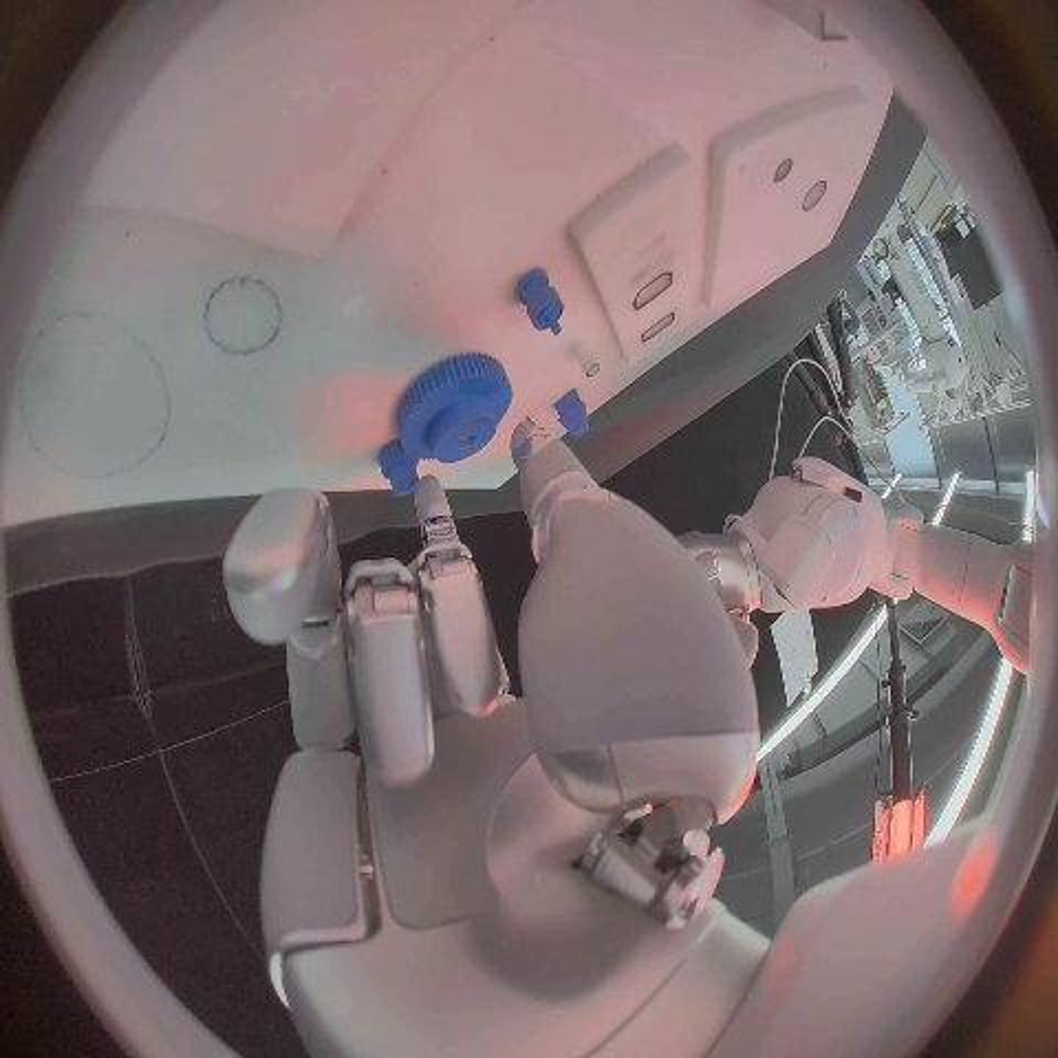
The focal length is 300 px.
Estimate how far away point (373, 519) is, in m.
0.230
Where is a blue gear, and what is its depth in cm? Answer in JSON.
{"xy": [452, 408], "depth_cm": 12.9}
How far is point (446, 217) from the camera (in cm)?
6.8
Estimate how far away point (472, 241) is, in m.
0.079
